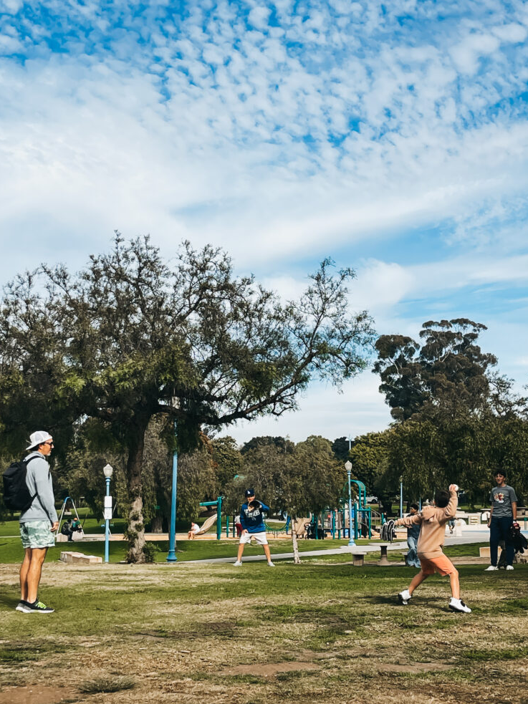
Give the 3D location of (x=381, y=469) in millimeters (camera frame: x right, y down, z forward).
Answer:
(12335, 12337, 79290)

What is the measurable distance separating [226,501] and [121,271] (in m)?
30.8

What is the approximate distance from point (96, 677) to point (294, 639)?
82.5 inches

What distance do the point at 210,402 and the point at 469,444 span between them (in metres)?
17.5

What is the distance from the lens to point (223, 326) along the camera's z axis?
76.0 feet

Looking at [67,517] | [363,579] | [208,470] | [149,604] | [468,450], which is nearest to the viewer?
[149,604]

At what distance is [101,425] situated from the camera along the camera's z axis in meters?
24.7

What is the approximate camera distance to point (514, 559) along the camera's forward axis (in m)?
16.9

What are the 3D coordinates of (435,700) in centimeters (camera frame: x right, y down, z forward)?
(108, 219, 476)

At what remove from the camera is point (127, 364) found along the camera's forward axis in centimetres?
2188

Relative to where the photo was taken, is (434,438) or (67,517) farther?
(67,517)

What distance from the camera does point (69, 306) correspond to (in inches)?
913

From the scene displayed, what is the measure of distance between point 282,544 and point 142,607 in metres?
30.0

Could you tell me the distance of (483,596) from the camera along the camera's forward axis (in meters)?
9.42

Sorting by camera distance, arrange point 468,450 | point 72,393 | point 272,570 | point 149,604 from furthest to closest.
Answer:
point 468,450
point 72,393
point 272,570
point 149,604

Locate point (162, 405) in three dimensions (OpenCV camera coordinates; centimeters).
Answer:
(-322, 171, 2411)

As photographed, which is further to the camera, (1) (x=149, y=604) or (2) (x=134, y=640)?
(1) (x=149, y=604)

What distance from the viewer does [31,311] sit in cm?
2268

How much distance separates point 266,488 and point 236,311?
93.4 feet

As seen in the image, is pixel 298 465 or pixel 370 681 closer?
pixel 370 681

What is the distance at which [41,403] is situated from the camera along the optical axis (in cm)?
2275

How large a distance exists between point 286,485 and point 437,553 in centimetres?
2970

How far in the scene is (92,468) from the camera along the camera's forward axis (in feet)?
162
